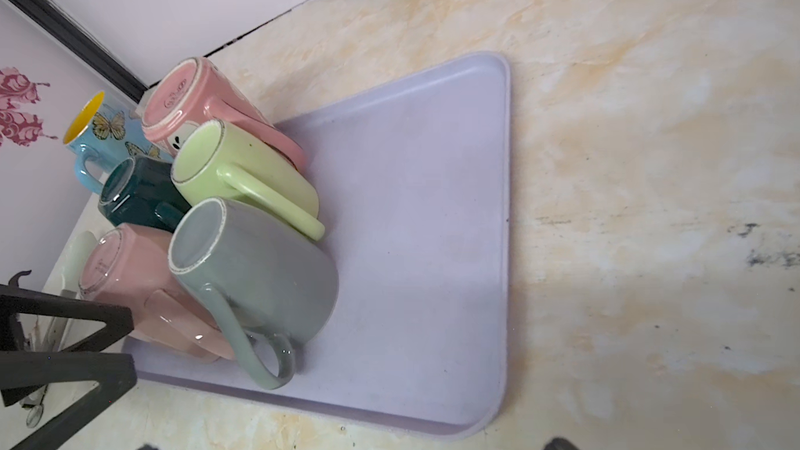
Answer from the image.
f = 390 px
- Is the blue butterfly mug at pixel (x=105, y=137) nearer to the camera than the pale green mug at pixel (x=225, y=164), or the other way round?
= pale green mug
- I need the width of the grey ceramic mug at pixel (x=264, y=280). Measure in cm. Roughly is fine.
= 8
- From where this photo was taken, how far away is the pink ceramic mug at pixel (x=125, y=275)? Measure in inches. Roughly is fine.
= 11
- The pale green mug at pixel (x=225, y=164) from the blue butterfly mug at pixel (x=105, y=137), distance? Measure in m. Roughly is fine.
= 0.31
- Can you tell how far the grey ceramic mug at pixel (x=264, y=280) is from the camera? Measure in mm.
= 252
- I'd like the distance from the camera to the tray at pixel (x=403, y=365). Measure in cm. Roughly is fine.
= 25
